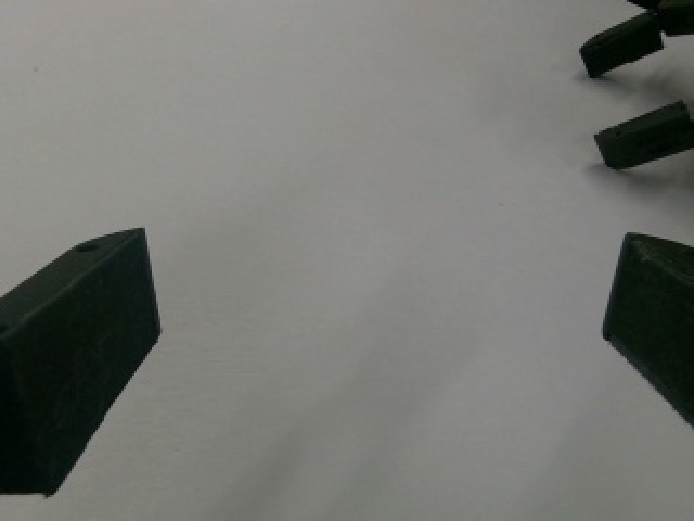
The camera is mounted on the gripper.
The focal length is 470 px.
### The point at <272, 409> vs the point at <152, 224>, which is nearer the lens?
the point at <272, 409>

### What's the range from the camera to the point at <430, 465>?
about 162 mm

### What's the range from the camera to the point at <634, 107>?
about 280 mm

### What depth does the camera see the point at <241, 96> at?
about 263 mm

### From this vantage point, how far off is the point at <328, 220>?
about 217 mm

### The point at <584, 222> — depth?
about 226 mm

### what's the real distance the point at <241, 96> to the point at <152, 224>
about 96 mm

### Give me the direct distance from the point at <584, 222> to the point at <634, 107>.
about 109 mm

